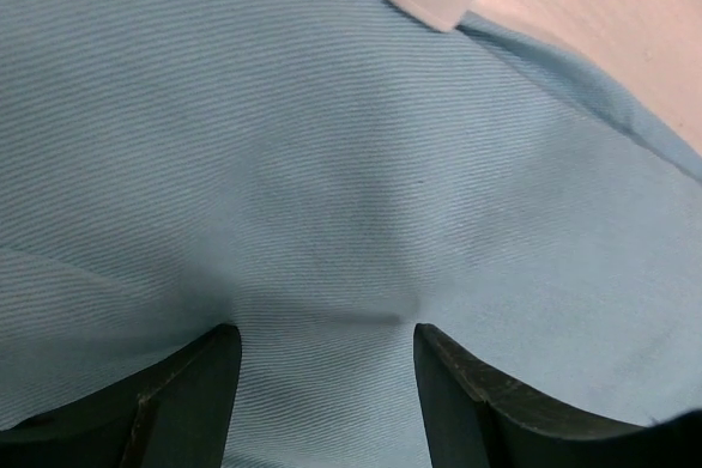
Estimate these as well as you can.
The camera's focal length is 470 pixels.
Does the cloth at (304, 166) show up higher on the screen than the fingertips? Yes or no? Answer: yes
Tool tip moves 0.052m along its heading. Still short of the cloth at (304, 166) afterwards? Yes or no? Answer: no
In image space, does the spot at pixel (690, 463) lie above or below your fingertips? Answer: below
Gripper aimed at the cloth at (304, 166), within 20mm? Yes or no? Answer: no
